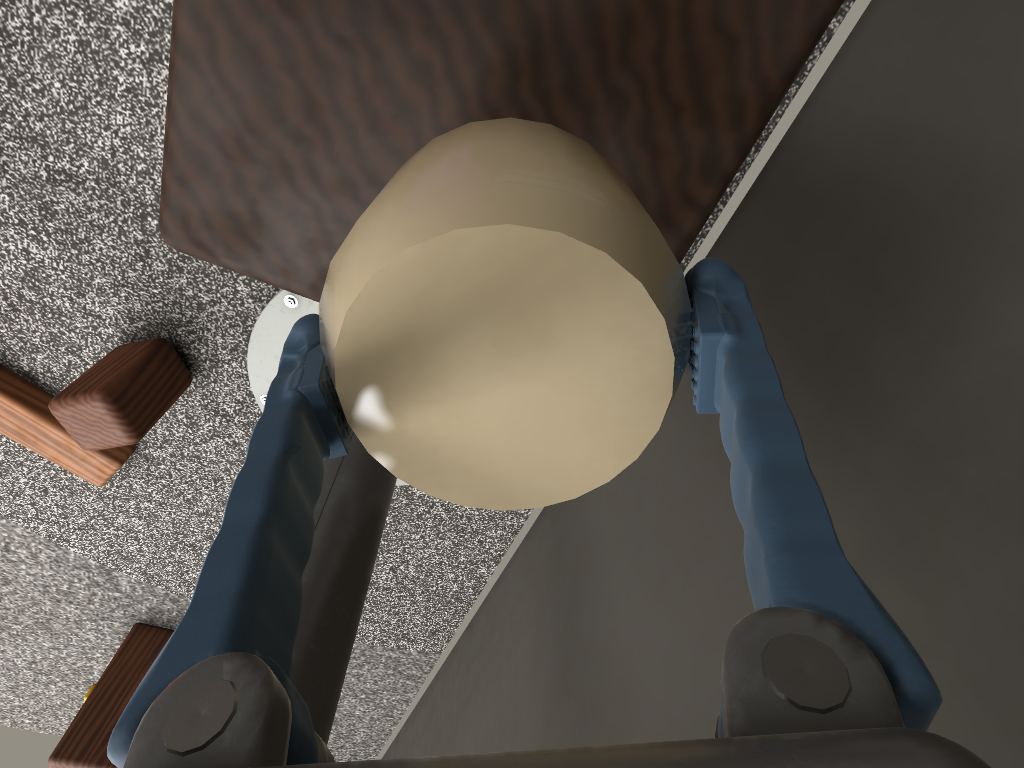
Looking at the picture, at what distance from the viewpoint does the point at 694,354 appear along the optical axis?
0.489ft

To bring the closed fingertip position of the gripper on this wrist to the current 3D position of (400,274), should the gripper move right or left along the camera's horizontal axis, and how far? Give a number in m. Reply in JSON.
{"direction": "left", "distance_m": 0.026}

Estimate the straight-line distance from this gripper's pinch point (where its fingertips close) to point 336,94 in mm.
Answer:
150

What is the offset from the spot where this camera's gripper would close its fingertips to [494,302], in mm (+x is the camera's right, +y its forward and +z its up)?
(-4, -45, 3)

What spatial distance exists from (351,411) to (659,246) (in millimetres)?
93

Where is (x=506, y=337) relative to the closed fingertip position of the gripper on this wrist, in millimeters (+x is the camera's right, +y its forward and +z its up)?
(-1, -40, -5)

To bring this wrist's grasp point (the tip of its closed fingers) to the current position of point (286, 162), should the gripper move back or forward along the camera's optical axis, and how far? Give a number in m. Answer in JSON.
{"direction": "forward", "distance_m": 0.079}

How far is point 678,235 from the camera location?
0.27 m

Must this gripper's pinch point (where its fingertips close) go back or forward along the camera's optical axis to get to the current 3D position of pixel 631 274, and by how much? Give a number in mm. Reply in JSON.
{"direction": "back", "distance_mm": 49}

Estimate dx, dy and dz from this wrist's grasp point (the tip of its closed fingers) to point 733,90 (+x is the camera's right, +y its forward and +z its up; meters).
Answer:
(0.097, 0.062, 0.112)

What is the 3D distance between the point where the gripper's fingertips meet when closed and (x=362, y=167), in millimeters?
137

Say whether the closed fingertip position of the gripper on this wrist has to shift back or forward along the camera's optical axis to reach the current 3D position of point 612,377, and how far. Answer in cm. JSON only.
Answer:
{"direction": "back", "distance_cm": 3.4}

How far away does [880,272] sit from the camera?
60.3 centimetres

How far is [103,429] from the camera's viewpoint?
95.6cm

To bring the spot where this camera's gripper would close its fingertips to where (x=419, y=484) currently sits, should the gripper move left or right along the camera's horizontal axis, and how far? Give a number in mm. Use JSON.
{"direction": "left", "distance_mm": 28}

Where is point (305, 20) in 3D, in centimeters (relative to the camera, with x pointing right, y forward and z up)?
(-8.6, 22.5, 15.1)

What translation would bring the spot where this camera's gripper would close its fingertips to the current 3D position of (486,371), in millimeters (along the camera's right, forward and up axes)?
(-7, -34, -13)

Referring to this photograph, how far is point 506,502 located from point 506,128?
11.7 centimetres

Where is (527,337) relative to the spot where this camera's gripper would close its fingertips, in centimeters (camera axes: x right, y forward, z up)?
(0.4, -4.0, -0.5)

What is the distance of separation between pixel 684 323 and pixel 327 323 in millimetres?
96
